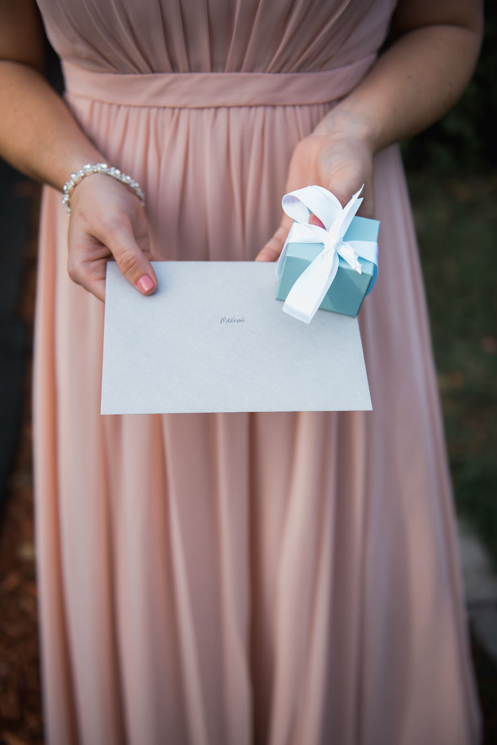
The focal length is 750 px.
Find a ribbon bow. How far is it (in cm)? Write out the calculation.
Location: (329, 241)
Endpoints: (307, 323), (329, 192)
Size in the image = √((329 − 307)² + (323 − 192)²) = 133 px
Physical size ≈ 9.2 cm
Depth = focal length × physical size / size in the image = 750 × 9.2 / 133 = 51.9 cm
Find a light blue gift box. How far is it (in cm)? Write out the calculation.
Location: (345, 274)
Endpoints: (276, 290), (377, 241)
Size in the image = √((377 − 276)² + (290 − 241)²) = 112 px
Physical size ≈ 7.9 cm
Depth = focal length × physical size / size in the image = 750 × 7.9 / 112 = 52.9 cm
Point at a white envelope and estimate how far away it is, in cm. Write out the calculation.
Location: (224, 346)
Endpoints: (105, 331), (362, 364)
Size in the image = √((362 − 105)² + (364 − 331)²) = 259 px
Physical size ≈ 18.3 cm
Depth = focal length × physical size / size in the image = 750 × 18.3 / 259 = 53.0 cm
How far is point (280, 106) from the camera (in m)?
0.631
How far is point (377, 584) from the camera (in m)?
0.742
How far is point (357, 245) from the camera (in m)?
0.529
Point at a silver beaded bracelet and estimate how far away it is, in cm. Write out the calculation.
Location: (99, 171)
Endpoints: (64, 184), (135, 181)
Size in the image = √((135 − 64)² + (184 − 181)²) = 71 px
Physical size ≈ 5.6 cm
Depth = focal length × physical size / size in the image = 750 × 5.6 / 71 = 59.2 cm
